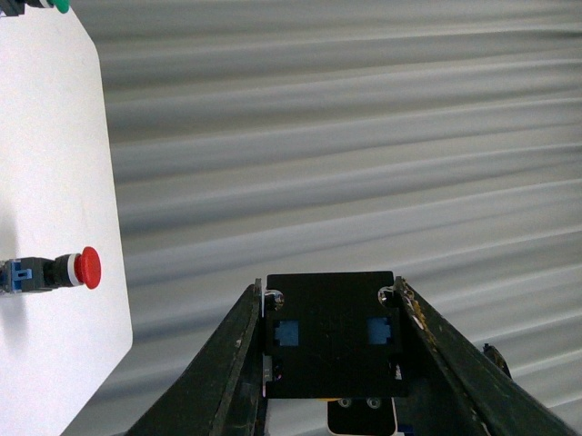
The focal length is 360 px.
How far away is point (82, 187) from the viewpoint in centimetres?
52.7

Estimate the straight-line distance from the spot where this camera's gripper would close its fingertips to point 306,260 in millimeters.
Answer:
853

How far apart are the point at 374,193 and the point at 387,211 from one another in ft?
0.209

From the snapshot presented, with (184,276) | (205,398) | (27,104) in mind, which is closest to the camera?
(205,398)

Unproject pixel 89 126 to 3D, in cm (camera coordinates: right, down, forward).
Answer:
(-35.4, -17.0, 63.4)

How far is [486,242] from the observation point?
107.6cm

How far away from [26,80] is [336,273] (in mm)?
467

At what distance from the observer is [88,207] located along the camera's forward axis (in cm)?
55.2

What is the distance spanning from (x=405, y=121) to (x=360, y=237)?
360 mm

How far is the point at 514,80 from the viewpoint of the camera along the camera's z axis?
3.714 feet

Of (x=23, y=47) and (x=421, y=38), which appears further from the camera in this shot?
(x=421, y=38)

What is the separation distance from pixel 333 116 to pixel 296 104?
4.10 inches

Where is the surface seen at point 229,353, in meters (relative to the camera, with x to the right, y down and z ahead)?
(-0.012, 0.026, 0.072)

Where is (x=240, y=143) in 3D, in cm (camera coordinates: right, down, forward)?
(-12.8, -20.5, 92.6)

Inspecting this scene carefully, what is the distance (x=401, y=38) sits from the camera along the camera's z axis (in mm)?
1041

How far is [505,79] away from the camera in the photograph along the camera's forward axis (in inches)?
44.22

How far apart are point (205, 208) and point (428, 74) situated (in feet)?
2.461

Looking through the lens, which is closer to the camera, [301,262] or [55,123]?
[55,123]

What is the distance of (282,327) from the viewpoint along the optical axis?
0.294 feet

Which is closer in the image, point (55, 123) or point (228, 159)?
point (55, 123)

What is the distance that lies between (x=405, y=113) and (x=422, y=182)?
0.658ft

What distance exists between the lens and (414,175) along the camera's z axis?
40.49 inches

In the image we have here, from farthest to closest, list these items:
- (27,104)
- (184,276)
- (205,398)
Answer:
(184,276) → (27,104) → (205,398)

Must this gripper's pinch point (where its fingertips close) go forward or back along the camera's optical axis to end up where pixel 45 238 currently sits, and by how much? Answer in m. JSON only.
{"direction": "forward", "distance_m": 0.294}

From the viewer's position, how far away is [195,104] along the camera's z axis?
904mm

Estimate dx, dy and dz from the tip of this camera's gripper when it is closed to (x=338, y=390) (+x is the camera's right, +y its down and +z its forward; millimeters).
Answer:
(2, 18, -17)

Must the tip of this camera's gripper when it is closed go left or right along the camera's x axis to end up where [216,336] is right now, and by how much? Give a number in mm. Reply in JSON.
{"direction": "left", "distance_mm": 24}
